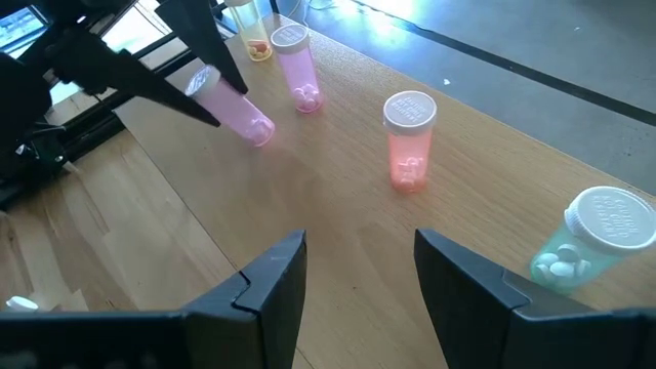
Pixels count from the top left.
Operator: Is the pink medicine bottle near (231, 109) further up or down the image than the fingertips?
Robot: up
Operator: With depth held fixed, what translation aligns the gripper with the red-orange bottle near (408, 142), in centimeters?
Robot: right: 2.7 and up: 1.5
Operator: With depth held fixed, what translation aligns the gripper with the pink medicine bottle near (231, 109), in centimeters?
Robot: left: 8.2 and up: 2.4
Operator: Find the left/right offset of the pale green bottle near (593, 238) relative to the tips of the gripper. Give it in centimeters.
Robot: right: 8.2
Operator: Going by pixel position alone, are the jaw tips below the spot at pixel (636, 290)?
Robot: no
